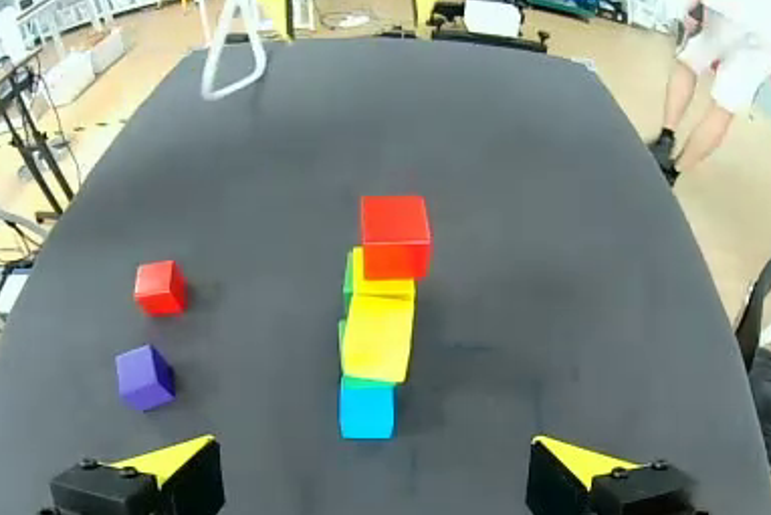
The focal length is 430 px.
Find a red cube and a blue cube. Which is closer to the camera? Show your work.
Red cube: at (392, 223), depth ~ 19.4 cm
Blue cube: at (366, 404), depth ~ 23.4 cm
Compare the depths: 19.4 < 23.4
Closer to the camera: red cube
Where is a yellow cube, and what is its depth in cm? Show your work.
Position in the image: (380, 324)
Opposite edges: (372, 378), (381, 298)
Apparent size = sqrt((381 - 372)**2 + (378 - 298)**2) = 81 px
Actual size ~ 3.8 cm
Distance = focal length * actual size / apparent size = 430 * 3.8 / 81 = 20.2 cm
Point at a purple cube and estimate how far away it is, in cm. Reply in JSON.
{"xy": [146, 380], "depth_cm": 23.3}
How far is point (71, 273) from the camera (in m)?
0.317
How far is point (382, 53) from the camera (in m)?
0.557
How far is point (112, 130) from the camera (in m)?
1.795
